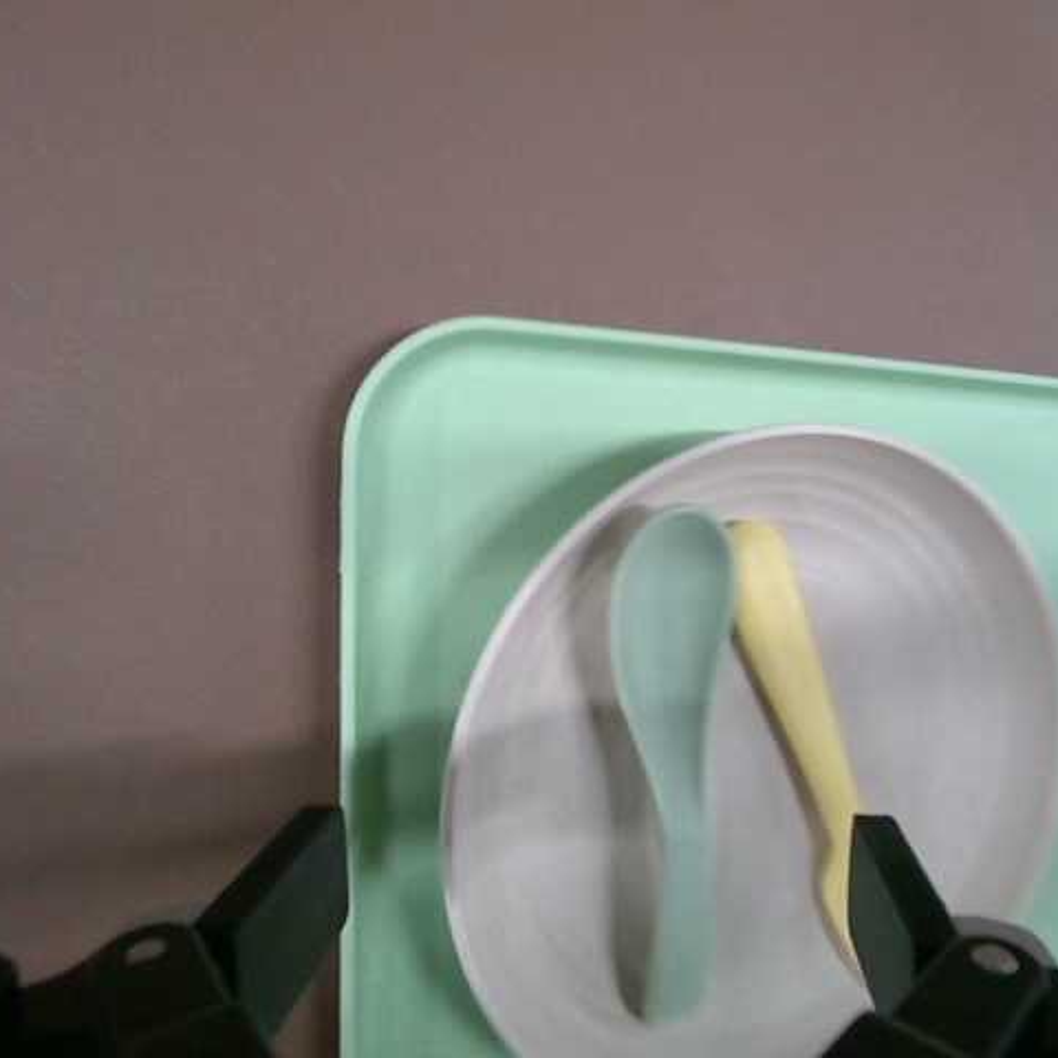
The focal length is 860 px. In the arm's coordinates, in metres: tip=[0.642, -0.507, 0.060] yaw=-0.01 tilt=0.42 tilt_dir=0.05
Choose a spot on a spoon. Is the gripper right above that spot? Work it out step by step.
Spoon: at (673, 585)
Where the gripper would land: (526, 778)
Gap right in the picture ~ 0.036 m
Gap up in the picture ~ 0.047 m
Picture right, in the arm's axes = (cos(yaw), sin(yaw)) = (cos(-0.01), sin(-0.01)) = (1.000, -0.010)
Picture up, in the arm's axes = (-sin(yaw), cos(yaw)) = (0.010, 1.000)
Move = gap right * picture right + gap up * picture up = 0.036 * (1.000, -0.010) + 0.047 * (0.010, 1.000) = (0.036, 0.047) m
New position = tip + move = (0.642, -0.507) + (0.036, 0.047) = (0.678, -0.460) m
Distance to move = sqrt(0.036**2 + 0.047**2) = 0.059 m
Lined up (within 0.02 m)? 0.059 >= 0.02, so no
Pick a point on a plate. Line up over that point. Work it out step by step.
Plate: at (922, 589)
Where the gripper would land: (526, 778)
Gap right in the picture ~ 0.123 m
Gap up in the picture ~ 0.040 m
Picture right, in the arm's axes = (cos(yaw), sin(yaw)) = (cos(-0.01), sin(-0.01)) = (1.000, -0.010)
Picture up, in the arm's axes = (-sin(yaw), cos(yaw)) = (0.010, 1.000)
Move = gap right * picture right + gap up * picture up = 0.123 * (1.000, -0.010) + 0.040 * (0.010, 1.000) = (0.123, 0.039) m
New position = tip + move = (0.642, -0.507) + (0.123, 0.039) = (0.765, -0.468) m
Distance to move = sqrt(0.123**2 + 0.039**2) = 0.129 m
Lined up before moving (within 0.02 m)? 0.129 >= 0.02, so no
